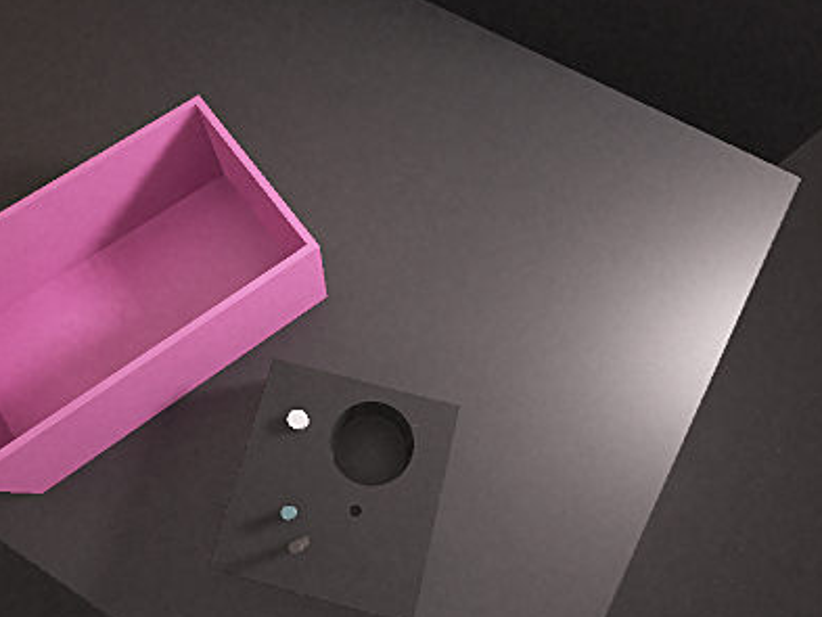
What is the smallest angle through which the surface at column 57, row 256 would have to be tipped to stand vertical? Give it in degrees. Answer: 0
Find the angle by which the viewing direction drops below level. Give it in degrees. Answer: 69
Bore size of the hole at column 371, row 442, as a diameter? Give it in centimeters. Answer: 5.5
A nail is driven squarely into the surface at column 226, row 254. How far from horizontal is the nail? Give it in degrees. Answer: 90
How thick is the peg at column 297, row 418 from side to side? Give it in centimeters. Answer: 1.2
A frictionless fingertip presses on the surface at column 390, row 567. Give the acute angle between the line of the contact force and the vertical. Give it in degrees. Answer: 0
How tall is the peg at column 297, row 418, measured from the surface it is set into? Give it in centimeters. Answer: 0.9
